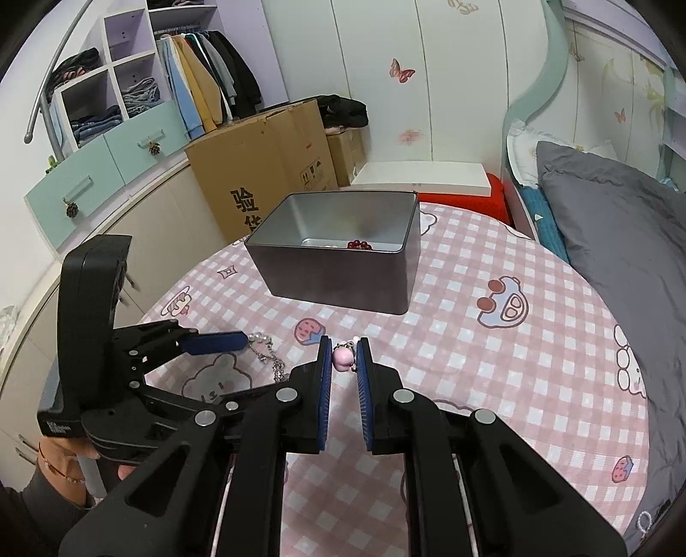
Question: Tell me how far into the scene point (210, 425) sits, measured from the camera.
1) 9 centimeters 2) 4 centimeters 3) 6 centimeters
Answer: 3

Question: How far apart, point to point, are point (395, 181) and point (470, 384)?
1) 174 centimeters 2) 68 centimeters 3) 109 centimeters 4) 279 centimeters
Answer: 3

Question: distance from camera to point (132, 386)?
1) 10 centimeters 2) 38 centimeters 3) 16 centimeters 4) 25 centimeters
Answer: 1

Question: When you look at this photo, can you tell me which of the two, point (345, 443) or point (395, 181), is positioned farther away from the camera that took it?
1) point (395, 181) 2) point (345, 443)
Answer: 1

